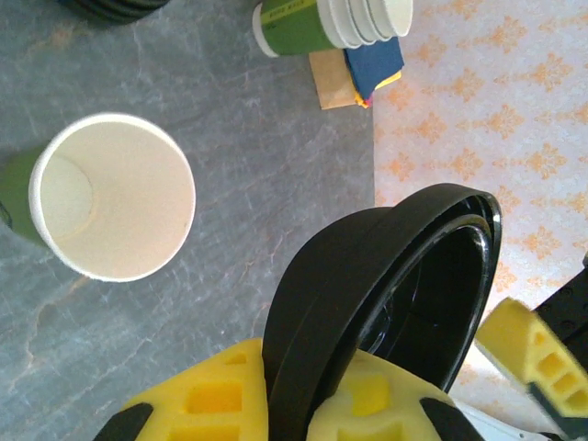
1. From where this photo was taken, how far away is pixel [516, 152]? Reply in plain English.
I'd estimate 24.5 inches.
2. In this picture, how far from the camera is pixel [91, 298]? Reply in plain English.
The depth is 11.2 inches.
3. I'd like the distance from the camera to pixel [38, 412]. Reply in plain English.
The camera is 10.2 inches from pixel [38, 412].
4. Do you think pixel [514, 39] or pixel [382, 119] is closer to the camera? Reply in plain English.
Pixel [514, 39] is closer.
5. distance camera pixel [485, 121]
Reply in plain English.
Roughly 25.4 inches from the viewpoint.
6. Find the depth of pixel [498, 120]. Reply in plain English.
About 24.9 inches.
